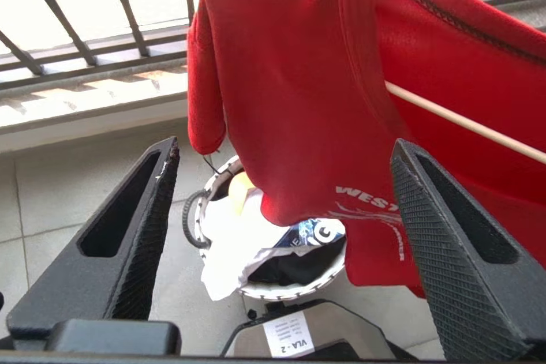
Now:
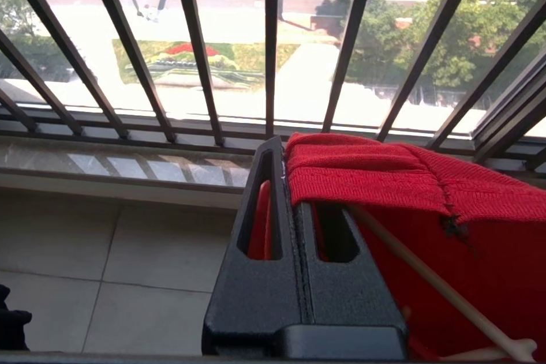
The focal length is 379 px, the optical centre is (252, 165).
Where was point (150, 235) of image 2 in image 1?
[57, 177]
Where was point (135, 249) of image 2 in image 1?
[48, 196]
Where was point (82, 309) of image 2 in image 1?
[14, 269]
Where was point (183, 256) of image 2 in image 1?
[100, 187]
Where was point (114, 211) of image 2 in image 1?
[8, 166]
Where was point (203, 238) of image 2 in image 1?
[114, 164]
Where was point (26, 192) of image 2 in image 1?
out of view
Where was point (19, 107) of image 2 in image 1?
out of view
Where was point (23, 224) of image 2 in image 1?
out of view
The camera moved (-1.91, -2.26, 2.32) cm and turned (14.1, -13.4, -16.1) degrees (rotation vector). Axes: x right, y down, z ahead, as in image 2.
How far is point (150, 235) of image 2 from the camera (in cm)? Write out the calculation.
Match in image 1: (57, 177)
Lens distortion: small
Without the rotation = (57, 177) rotated by (-14.1, 13.4, 16.1) degrees = (147, 227)
Disparity in y = 227 − 235 = -8 px, too small to triangulate
Estimated depth ≈ 126.4 cm
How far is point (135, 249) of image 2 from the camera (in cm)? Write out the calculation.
Match in image 1: (48, 196)
Lens distortion: small
Without the rotation = (48, 196) rotated by (-14.1, 13.4, 16.1) degrees = (133, 242)
Disparity in y = 242 − 249 = -7 px, too small to triangulate
Estimated depth ≈ 124.8 cm
